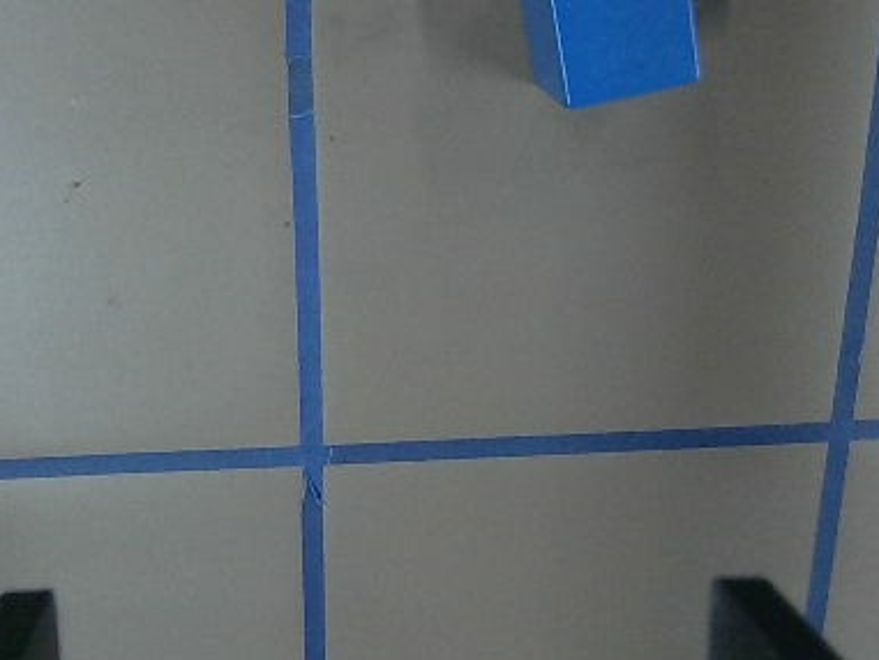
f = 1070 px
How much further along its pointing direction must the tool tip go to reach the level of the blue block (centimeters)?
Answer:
~22.7 centimetres.
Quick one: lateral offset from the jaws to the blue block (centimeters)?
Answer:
Right: 9.5 centimetres.
